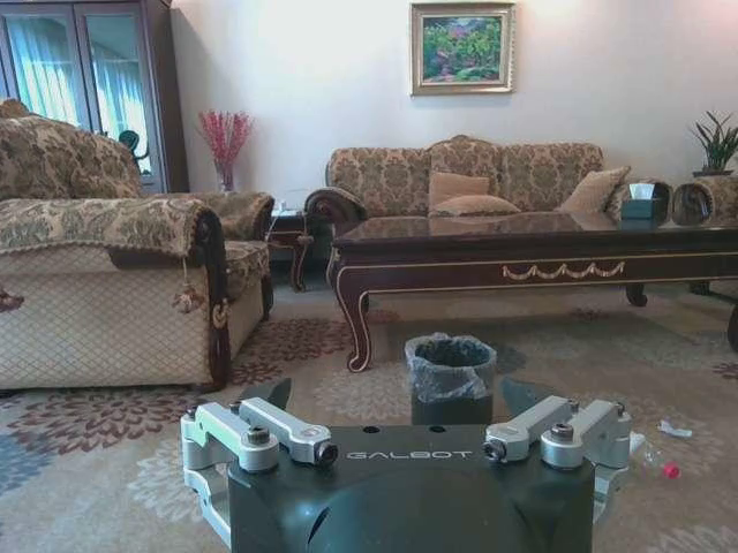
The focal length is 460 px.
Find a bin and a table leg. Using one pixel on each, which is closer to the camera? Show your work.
Bin: pixel (450, 378), depth ≈ 110.0 cm
Table leg: pixel (356, 330), depth ≈ 169.8 cm
Depths: 110.0 < 169.8
Closer: bin
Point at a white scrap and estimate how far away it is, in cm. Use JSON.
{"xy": [670, 430], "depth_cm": 125.1}
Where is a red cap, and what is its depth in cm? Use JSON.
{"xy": [670, 471], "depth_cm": 104.4}
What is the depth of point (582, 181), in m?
3.20
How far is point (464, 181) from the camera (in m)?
3.33
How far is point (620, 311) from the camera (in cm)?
238.3
